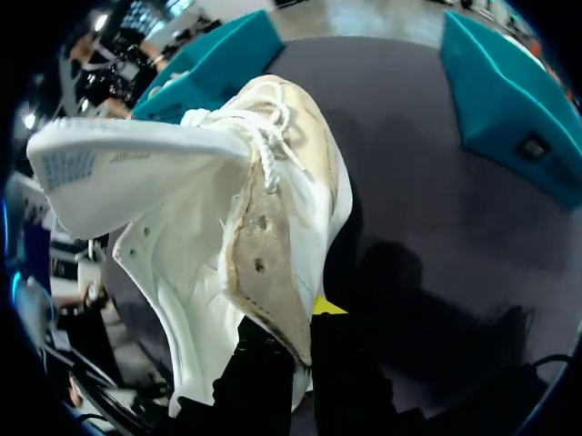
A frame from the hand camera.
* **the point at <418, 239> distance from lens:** 19.0 centimetres
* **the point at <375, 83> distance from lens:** 24.7 centimetres
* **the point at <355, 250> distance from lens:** 21.1 centimetres
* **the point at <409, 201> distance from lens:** 20.1 centimetres
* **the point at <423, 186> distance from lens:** 19.9 centimetres
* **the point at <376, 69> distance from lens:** 25.3 centimetres
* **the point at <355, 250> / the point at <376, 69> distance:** 33.0 centimetres
